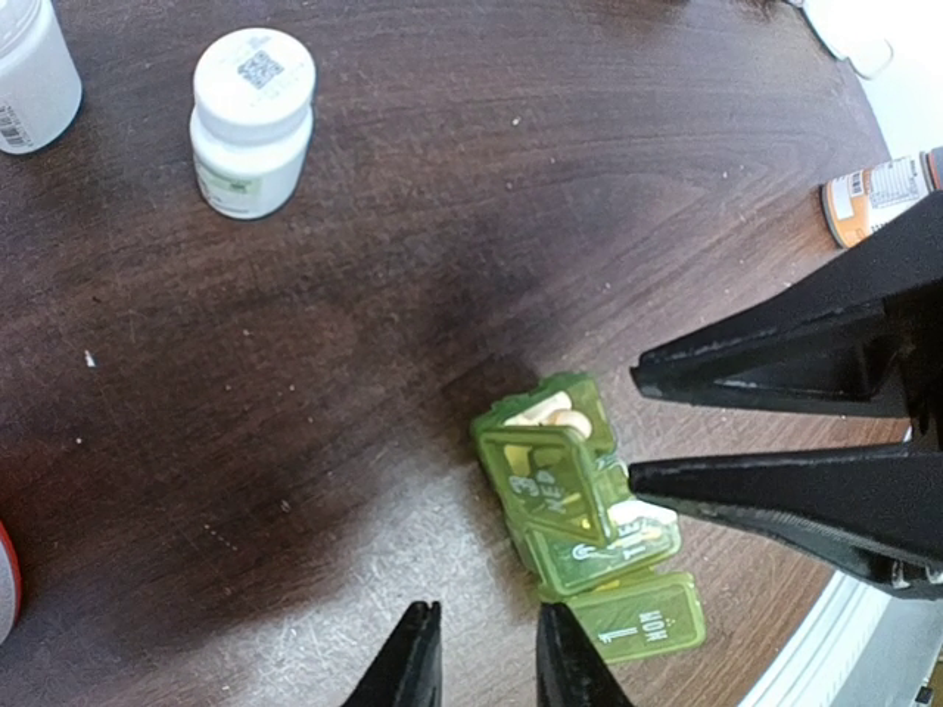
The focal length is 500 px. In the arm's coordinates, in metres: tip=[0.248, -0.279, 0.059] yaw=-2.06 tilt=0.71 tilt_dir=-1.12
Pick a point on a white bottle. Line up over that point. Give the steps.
White bottle: pixel (257, 74)
Going straight down, the gripper lands at: (410, 565)
Offset right in the image ~ -0.055 m
Offset up in the image ~ 0.109 m
Image right, in the arm's axes = (cos(yaw), sin(yaw)) = (cos(-2.06), sin(-2.06)) = (-0.470, -0.883)
Image up, in the arm's axes = (-sin(yaw), cos(yaw)) = (0.883, -0.470)
Move = offset right * image right + offset up * image up = -0.055 * (-0.470, -0.883) + 0.109 * (0.883, -0.470) = (0.122, -0.003) m
Goal = tip + move = (0.248, -0.279) + (0.122, -0.003) = (0.370, -0.282) m
Distance to move = sqrt(0.122**2 + (-0.003)**2) = 0.122 m
Already lined up (within 0.02 m)? 0.122 >= 0.02, so no
